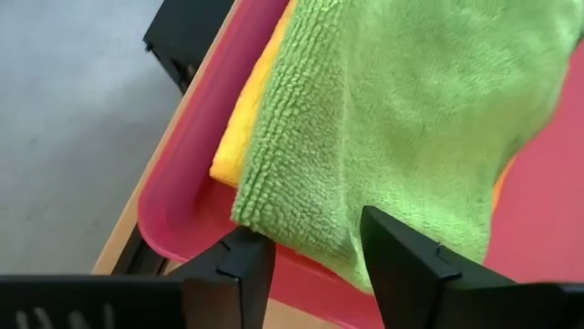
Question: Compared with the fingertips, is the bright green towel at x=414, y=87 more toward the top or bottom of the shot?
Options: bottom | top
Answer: top

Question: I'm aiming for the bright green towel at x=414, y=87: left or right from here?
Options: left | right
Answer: right

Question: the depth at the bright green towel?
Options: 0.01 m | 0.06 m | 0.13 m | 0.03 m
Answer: 0.13 m

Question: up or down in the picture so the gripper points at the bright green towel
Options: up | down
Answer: up

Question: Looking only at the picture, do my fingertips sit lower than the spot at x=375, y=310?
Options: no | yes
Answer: no

